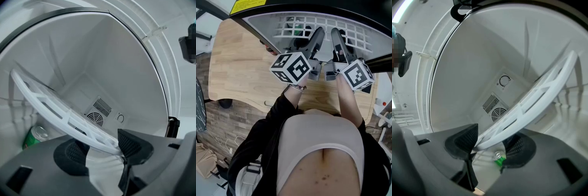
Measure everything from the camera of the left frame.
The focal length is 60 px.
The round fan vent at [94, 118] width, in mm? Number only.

39

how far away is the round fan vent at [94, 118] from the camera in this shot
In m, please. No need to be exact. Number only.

0.23

